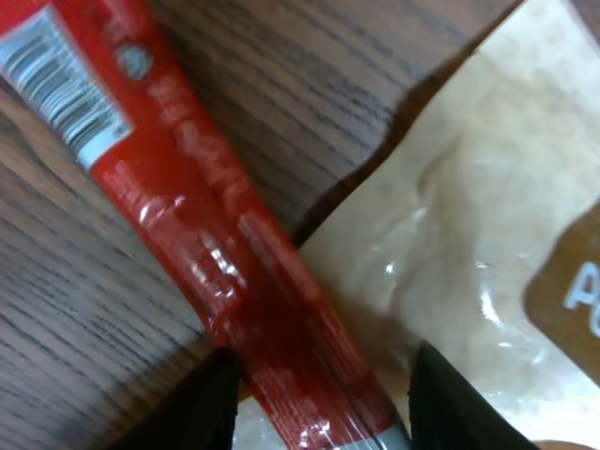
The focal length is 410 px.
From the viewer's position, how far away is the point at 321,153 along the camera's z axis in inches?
3.99

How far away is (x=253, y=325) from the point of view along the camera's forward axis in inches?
3.42

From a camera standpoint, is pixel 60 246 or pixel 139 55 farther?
pixel 60 246

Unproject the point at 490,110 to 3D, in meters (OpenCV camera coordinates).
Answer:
(0.047, -0.028, 0.097)

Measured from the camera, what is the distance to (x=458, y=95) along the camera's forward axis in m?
0.098

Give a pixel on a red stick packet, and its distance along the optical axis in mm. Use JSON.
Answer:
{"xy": [169, 188], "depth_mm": 83}

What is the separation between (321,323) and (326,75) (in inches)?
2.27

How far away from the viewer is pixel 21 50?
7.8cm

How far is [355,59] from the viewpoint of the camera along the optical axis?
97 millimetres

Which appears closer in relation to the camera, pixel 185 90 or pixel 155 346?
pixel 185 90

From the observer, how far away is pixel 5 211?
10.0 centimetres

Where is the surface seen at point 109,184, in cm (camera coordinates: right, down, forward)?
(-3.8, -0.8, 8.4)

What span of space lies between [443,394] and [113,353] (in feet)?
0.281

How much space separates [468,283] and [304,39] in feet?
0.233

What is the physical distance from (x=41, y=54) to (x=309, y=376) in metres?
0.082

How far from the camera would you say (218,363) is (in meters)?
0.084

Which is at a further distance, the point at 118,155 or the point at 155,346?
the point at 155,346

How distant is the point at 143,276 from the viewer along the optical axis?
106 mm
